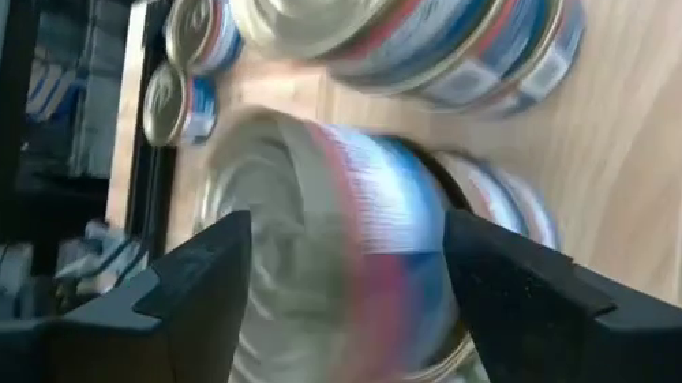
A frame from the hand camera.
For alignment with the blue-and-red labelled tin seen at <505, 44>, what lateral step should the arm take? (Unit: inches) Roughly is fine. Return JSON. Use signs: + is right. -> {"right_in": 2}
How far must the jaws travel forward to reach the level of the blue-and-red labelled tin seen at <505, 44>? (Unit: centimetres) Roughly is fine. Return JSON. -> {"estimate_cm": 6}
